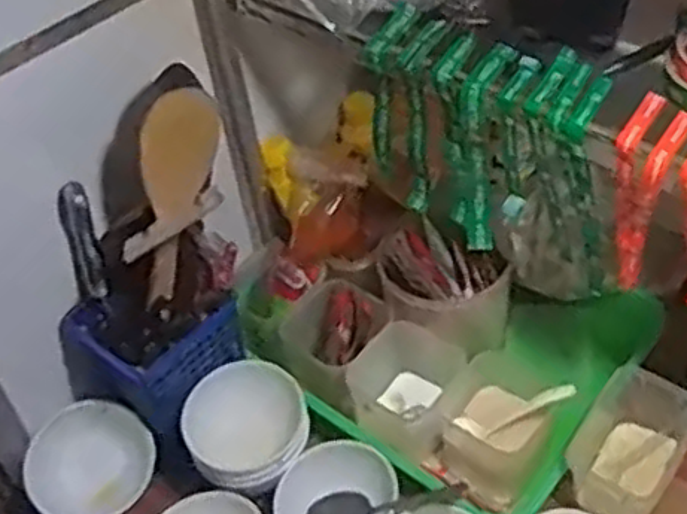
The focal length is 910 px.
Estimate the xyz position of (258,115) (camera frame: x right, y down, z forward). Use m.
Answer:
(-0.075, -0.130, 0.836)

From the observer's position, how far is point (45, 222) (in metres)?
0.742

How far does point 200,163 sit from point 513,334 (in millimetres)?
357

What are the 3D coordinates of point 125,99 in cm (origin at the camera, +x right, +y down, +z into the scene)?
(-16.6, -12.5, 73.1)

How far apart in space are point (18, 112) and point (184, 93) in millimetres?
120

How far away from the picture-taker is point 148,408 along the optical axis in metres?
0.779

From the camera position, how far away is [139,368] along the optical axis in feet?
2.510

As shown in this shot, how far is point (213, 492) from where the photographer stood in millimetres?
753

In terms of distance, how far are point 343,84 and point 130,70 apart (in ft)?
0.768

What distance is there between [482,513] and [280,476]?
0.161 m

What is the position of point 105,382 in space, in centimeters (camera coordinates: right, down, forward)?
(-18.3, 9.4, 78.1)

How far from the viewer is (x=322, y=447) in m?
0.767

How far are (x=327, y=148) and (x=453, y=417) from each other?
302 mm

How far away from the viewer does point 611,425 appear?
77.1 cm

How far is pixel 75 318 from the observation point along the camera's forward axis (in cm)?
76.7

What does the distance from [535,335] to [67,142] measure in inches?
17.47

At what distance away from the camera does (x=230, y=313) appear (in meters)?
0.764

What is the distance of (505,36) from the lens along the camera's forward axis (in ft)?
2.007
